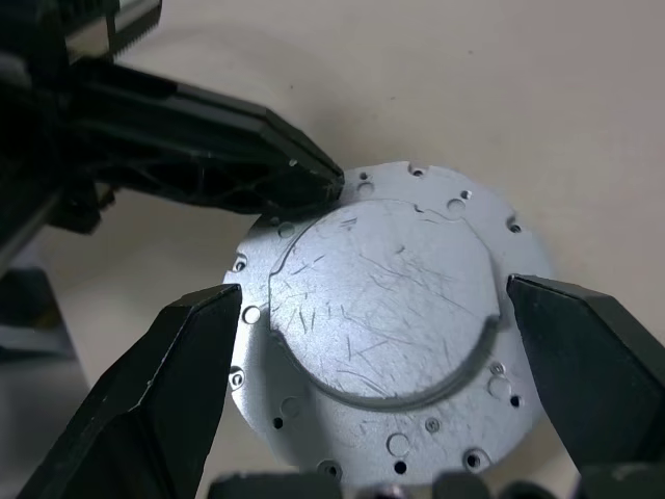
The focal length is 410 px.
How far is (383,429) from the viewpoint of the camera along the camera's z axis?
0.091 meters

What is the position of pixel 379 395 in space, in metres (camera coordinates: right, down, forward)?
(0.012, 0.033, 0.091)

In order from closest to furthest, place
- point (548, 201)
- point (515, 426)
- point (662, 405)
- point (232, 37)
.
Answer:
1. point (662, 405)
2. point (515, 426)
3. point (548, 201)
4. point (232, 37)

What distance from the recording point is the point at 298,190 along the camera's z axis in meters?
0.114

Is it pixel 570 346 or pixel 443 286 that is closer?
pixel 570 346

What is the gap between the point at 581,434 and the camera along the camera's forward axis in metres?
0.073

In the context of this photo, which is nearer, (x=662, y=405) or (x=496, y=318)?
(x=662, y=405)

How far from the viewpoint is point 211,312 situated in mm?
81

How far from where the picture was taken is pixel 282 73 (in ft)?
0.598

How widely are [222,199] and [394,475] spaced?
79 millimetres

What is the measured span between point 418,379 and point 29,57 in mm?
104

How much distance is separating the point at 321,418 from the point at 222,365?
2.7 centimetres

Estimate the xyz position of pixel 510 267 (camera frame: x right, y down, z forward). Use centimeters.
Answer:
(4.7, 0.6, 10.5)

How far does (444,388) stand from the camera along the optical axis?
3.58 inches

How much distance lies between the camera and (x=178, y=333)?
6.9cm

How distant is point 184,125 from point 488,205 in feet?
0.268

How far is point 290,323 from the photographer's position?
101mm
